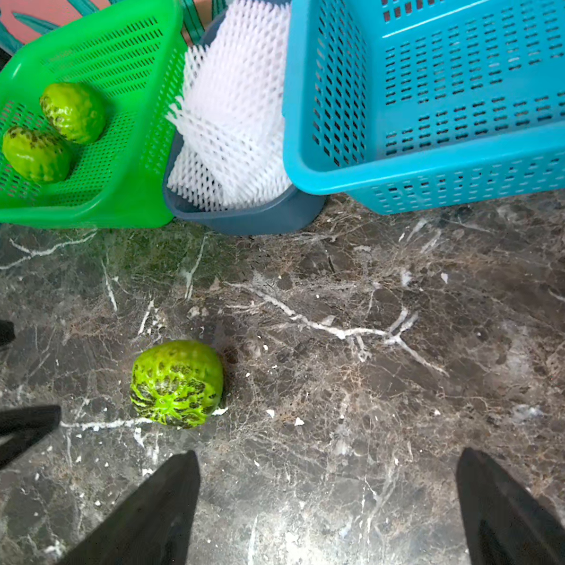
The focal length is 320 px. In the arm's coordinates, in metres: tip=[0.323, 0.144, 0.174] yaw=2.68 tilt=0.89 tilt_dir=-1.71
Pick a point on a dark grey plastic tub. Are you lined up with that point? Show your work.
Dark grey plastic tub: pixel (281, 217)
Going straight down, the gripper lands at: (403, 440)
Error right in the picture ≈ -0.084 m
Error up in the picture ≈ 0.167 m
Picture right, in the arm's axes = (cos(yaw), sin(yaw)) = (cos(2.68), sin(2.68)) = (-0.895, 0.445)
Picture up, in the arm's axes = (-sin(yaw), cos(yaw)) = (-0.445, -0.895)
Move = error right × picture right + error up × picture up = -0.084 × (-0.895, 0.445) + 0.167 × (-0.445, -0.895) = (0.001, -0.187) m
Target = tip + move = (0.323, 0.144) + (0.001, -0.187) = (0.324, -0.043) m
Length of the move = √(0.001² + (-0.187)²) = 0.187 m
Lined up (within 0.02 m)? 0.187 ≥ 0.02, so no
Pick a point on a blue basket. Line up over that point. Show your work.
Blue basket: pixel (454, 100)
Going straight down, the gripper lands at: (403, 440)
Error right in the picture ≈ 0.070 m
Error up in the picture ≈ 0.266 m
Picture right, in the arm's axes = (cos(yaw), sin(yaw)) = (cos(2.68), sin(2.68)) = (-0.895, 0.445)
Picture up, in the arm's axes = (-sin(yaw), cos(yaw)) = (-0.445, -0.895)
Move = error right × picture right + error up × picture up = 0.070 × (-0.895, 0.445) + 0.266 × (-0.445, -0.895) = (-0.181, -0.207) m
Target = tip + move = (0.323, 0.144) + (-0.181, -0.207) = (0.142, -0.063) m
Length of the move = √((-0.181)² + (-0.207)²) = 0.275 m
Already lined up (within 0.02 m)? 0.275 ≥ 0.02, so no
